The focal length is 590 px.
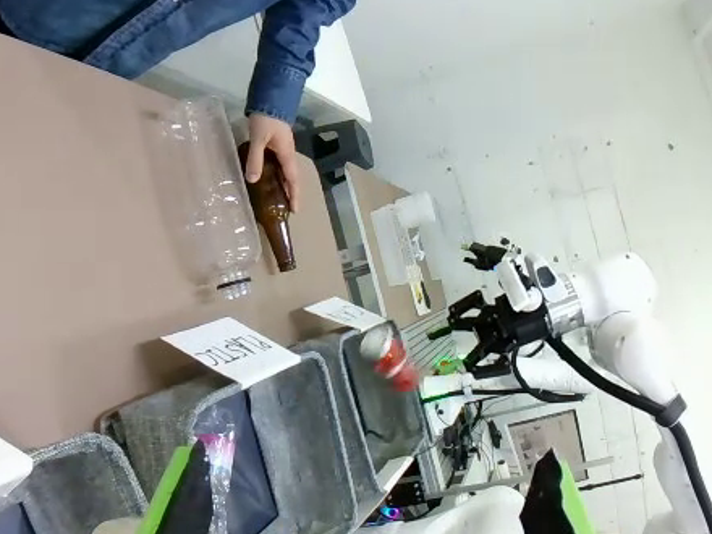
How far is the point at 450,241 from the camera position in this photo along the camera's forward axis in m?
3.56

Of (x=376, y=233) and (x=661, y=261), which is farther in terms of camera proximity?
(x=661, y=261)

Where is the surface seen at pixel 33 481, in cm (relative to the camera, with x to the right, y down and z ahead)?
(-23.1, 15.0, 35.5)

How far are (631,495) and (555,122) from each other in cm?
228.5

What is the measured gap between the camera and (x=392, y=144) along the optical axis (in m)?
3.69

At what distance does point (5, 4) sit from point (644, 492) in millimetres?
3669

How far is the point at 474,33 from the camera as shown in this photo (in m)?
3.26

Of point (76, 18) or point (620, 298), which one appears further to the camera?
point (620, 298)

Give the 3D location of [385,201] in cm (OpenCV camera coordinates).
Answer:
(12.3, -26.9, 238.8)

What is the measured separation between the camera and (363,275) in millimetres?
2096

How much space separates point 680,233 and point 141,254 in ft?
10.85

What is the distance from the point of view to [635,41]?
3.19m

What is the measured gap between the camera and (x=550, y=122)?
11.017ft

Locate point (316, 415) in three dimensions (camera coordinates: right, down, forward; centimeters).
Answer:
(-4.7, 17.7, 68.6)

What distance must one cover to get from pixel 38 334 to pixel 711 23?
3.71 m

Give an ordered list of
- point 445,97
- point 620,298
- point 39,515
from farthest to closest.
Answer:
point 445,97 > point 620,298 > point 39,515

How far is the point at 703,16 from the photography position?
2911 millimetres

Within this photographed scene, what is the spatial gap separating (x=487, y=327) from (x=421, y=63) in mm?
3028

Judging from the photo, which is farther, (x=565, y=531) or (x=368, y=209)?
(x=368, y=209)

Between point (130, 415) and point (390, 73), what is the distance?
11.312 ft

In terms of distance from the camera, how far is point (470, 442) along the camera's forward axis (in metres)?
2.46

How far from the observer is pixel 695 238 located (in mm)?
3072

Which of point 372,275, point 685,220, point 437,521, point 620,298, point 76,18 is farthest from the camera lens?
point 685,220
